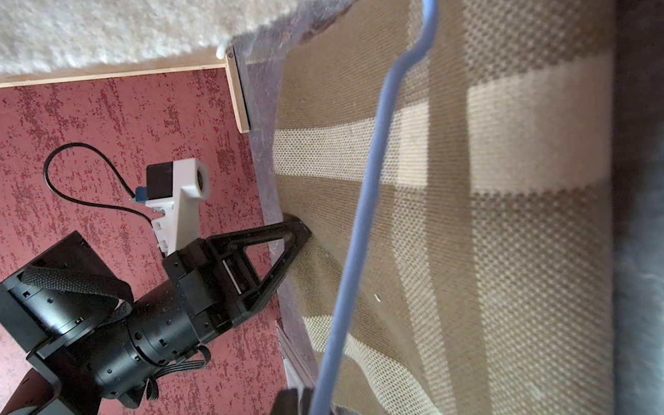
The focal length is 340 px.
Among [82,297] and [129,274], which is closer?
[82,297]

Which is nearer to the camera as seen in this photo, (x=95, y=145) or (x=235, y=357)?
(x=95, y=145)

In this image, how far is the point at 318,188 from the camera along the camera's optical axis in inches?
9.72

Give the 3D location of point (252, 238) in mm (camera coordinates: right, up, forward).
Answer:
(-65, -23, 269)

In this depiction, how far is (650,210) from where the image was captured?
0.107 meters

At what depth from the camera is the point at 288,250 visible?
10.76 inches

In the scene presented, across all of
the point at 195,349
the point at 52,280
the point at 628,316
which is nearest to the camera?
the point at 628,316

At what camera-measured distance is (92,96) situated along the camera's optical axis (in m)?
0.494

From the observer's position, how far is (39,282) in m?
0.218

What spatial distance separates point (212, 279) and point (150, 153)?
15.13 inches

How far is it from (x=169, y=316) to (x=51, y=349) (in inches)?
3.43

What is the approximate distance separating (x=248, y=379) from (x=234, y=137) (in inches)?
17.39

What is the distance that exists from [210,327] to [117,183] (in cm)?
41.1

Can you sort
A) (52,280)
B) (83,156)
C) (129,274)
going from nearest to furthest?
(52,280), (83,156), (129,274)

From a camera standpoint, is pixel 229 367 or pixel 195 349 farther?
pixel 229 367

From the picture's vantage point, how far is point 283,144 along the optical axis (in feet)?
0.909

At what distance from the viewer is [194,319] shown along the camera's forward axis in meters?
0.231

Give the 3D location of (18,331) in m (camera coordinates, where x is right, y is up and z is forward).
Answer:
(-0.228, -0.084, 0.222)

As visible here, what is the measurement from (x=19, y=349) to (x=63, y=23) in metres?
0.616

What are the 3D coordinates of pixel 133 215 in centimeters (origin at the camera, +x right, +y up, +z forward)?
(-33.2, -1.2, 53.7)

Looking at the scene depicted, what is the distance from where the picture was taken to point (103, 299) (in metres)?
0.240

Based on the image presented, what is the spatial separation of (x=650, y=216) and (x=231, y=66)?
19.84 inches

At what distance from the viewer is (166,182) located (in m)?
0.275
